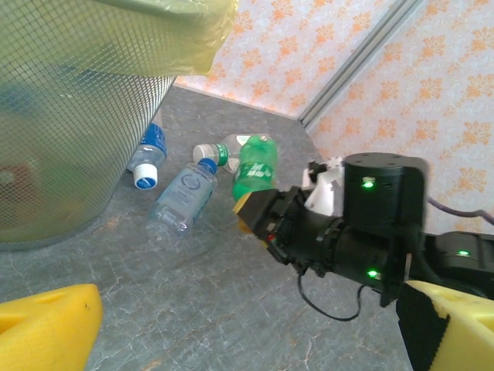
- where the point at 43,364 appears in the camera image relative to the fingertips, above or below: below
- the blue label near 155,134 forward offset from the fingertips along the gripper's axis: 340 mm
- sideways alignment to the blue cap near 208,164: 61 mm to the left
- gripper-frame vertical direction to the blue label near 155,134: down
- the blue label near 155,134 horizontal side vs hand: left
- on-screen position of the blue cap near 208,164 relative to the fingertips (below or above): above
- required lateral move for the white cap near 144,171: left
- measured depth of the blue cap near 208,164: 477 mm
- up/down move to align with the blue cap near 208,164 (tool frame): 105 mm down
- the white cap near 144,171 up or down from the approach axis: down
